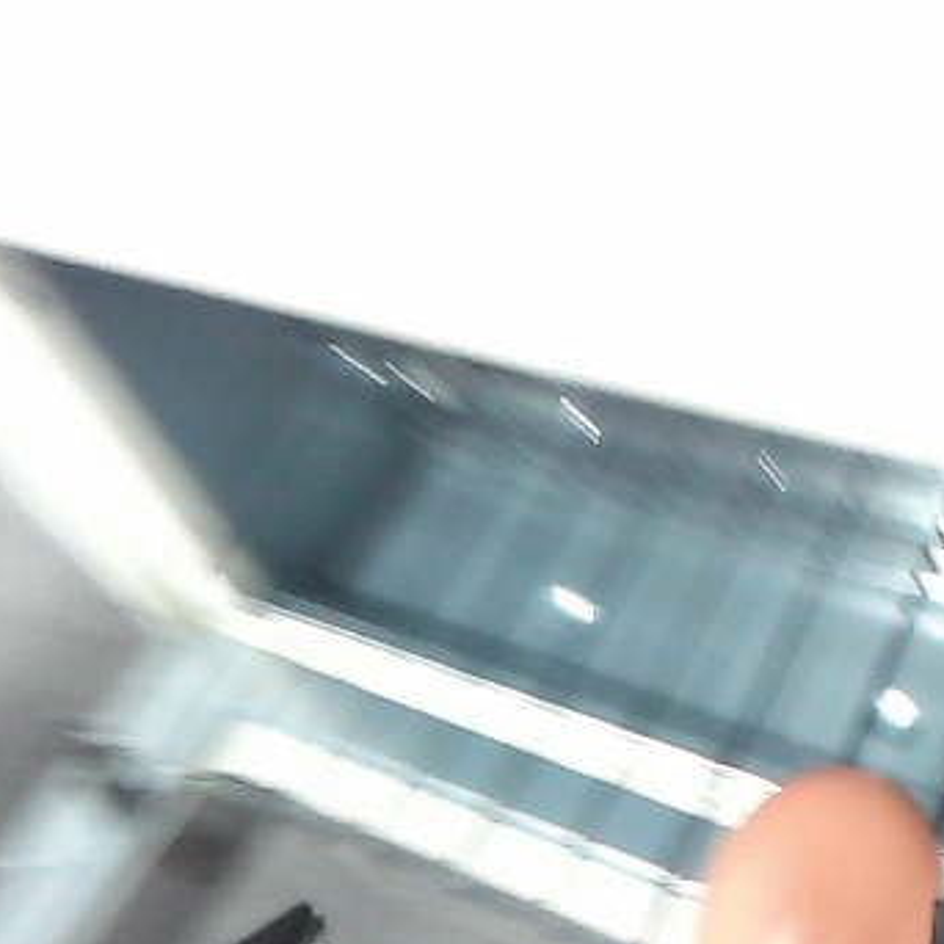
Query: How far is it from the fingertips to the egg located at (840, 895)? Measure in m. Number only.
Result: 0.140
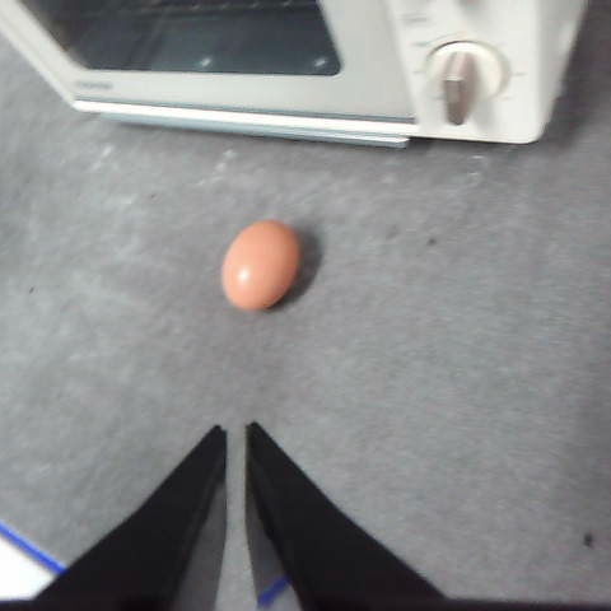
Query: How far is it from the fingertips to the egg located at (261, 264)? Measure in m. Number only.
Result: 0.216
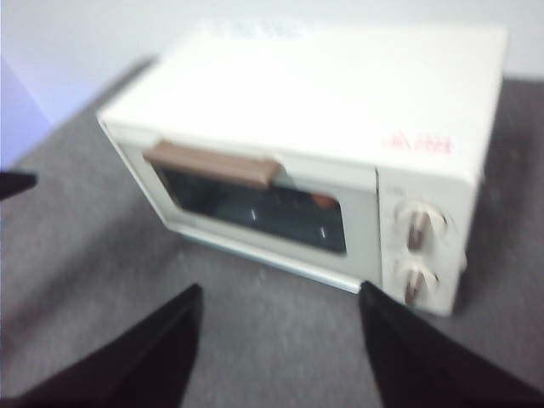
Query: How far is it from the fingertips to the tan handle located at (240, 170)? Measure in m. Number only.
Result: 0.199
